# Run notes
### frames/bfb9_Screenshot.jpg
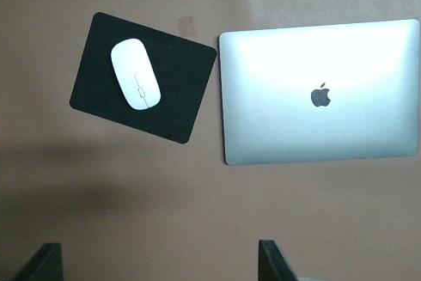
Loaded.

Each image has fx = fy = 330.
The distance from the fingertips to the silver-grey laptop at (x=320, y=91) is 43.3 centimeters.
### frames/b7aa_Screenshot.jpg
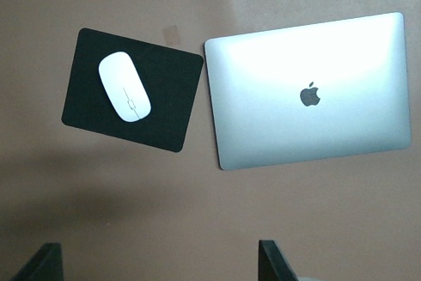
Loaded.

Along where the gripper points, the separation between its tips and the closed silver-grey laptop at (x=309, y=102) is 36.3 centimeters.
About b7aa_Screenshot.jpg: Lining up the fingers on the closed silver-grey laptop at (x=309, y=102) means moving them 20.8 centimeters right and 6.3 centimeters up.
